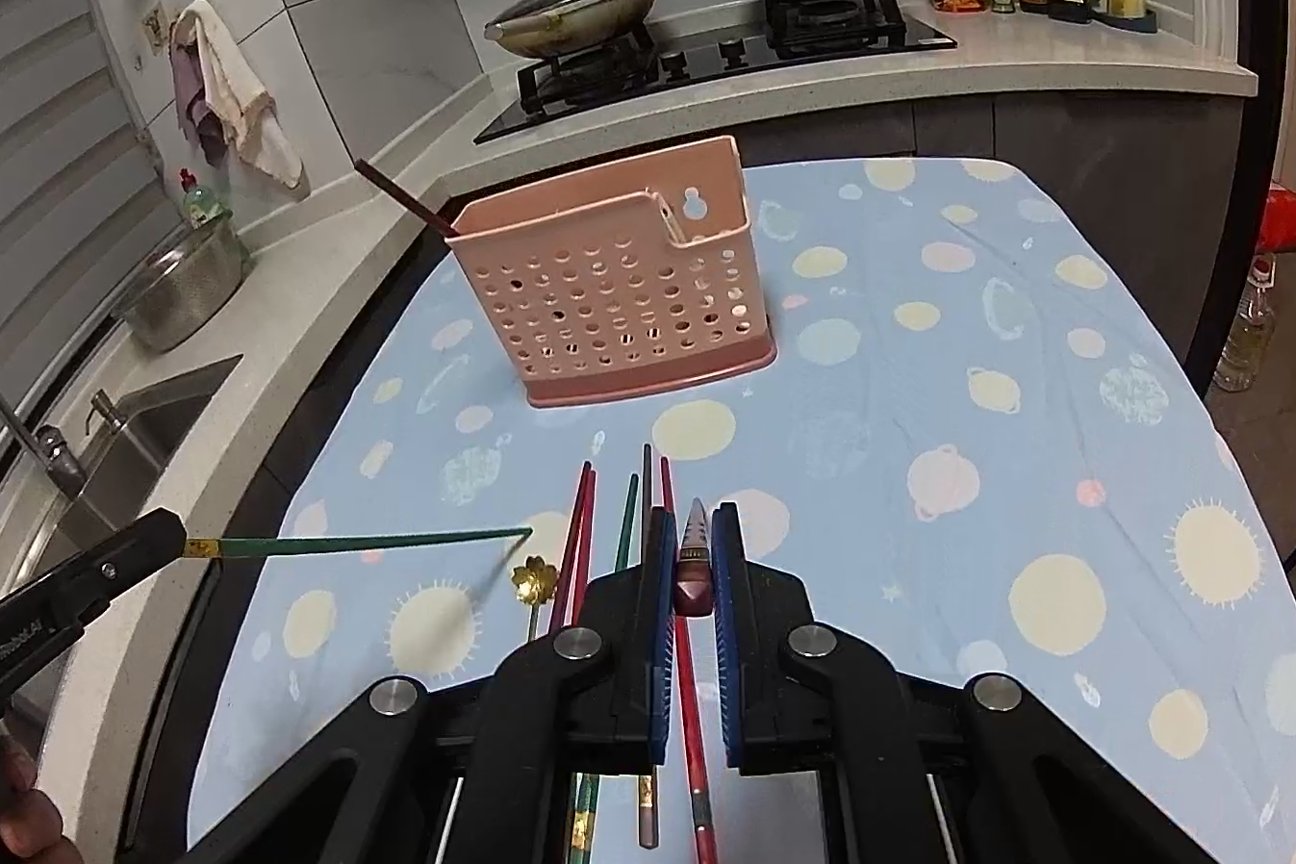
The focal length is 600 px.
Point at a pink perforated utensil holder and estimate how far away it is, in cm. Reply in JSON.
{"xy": [614, 278], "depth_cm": 35.8}
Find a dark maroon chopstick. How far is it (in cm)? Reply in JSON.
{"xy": [379, 178], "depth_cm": 30.2}
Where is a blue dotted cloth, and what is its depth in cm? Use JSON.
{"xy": [982, 461], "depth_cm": 30.9}
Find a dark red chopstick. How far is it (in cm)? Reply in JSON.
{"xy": [704, 838], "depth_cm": 19.7}
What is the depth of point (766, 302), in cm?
46.2
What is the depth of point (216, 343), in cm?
59.8
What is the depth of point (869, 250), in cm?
48.5
